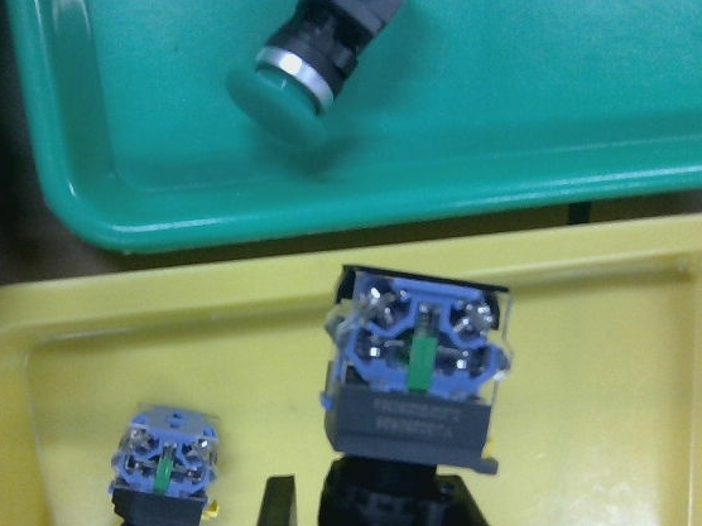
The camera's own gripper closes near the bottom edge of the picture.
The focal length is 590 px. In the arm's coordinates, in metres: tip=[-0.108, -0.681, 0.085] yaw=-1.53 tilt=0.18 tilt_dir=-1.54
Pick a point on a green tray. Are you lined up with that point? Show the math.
Green tray: at (485, 105)
Spot straight below the gripper: (363, 511)
Gap right in the image ≈ 0.071 m
Gap up in the image ≈ 0.125 m
Image right, in the arm's axes = (cos(yaw), sin(yaw)) = (cos(-1.53), sin(-1.53)) = (0.041, -0.999)
Image up, in the arm's axes = (-sin(yaw), cos(yaw)) = (0.999, 0.041)
Move = gap right × image right + gap up × image up = 0.071 × (0.041, -0.999) + 0.125 × (0.999, 0.041) = (0.128, -0.066) m
New position = tip + move = (-0.108, -0.681) + (0.128, -0.066) = (0.020, -0.747) m
Length of the move = √(0.128² + (-0.066)²) = 0.144 m
Lined up (within 0.02 m)? 0.144 ≥ 0.02, so no
